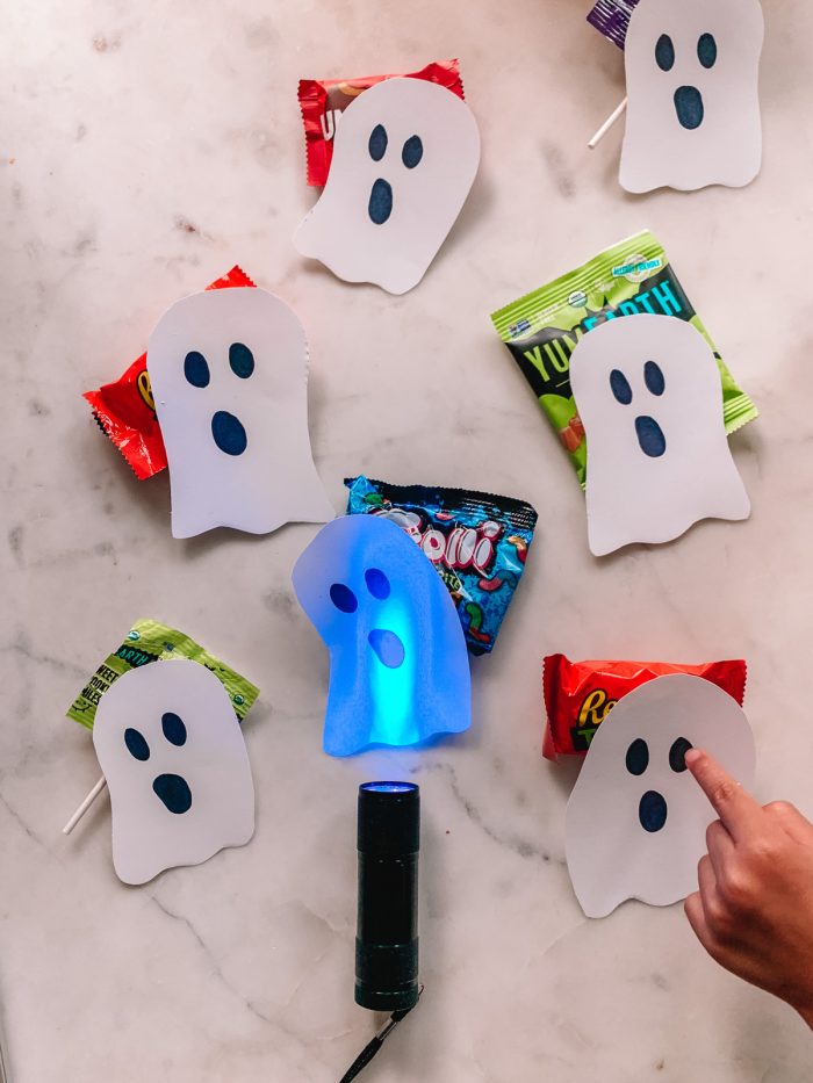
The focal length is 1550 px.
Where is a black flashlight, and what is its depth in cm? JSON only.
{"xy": [388, 896], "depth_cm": 59.9}
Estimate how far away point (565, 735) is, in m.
0.62
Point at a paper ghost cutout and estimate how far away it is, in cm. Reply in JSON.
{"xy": [235, 413], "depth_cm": 63.1}
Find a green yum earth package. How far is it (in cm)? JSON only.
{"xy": [591, 308], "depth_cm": 63.5}
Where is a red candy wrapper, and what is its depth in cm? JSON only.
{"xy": [138, 406], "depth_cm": 63.1}
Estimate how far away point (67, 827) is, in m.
0.63
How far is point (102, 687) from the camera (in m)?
0.63
